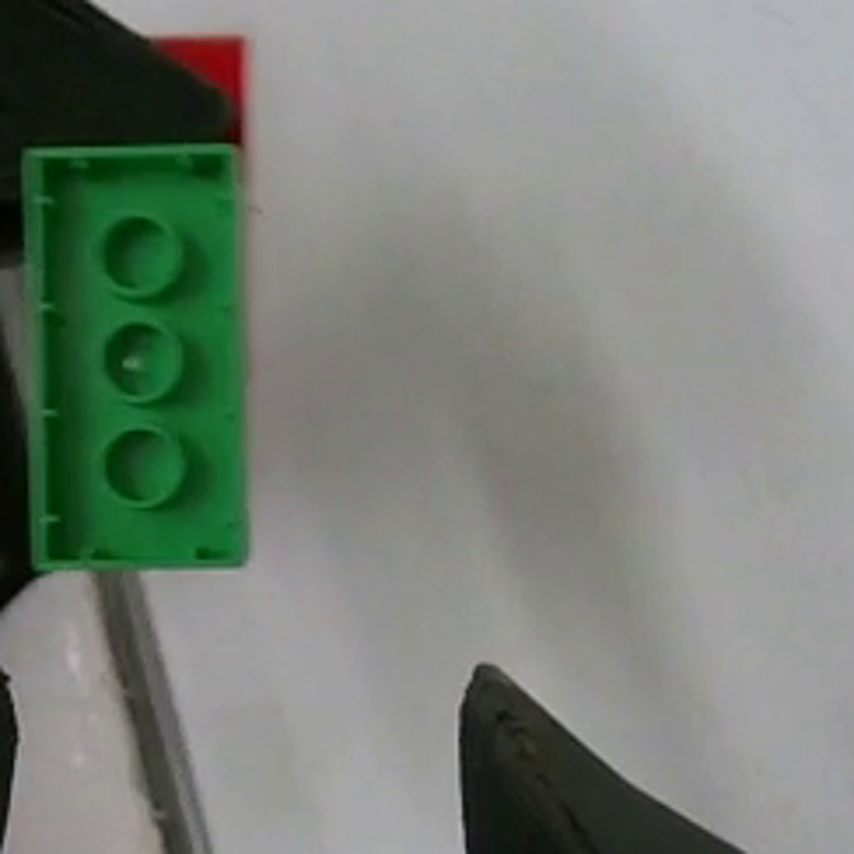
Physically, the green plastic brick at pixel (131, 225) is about 62 mm in length.
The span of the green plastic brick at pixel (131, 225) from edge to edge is 31 mm.
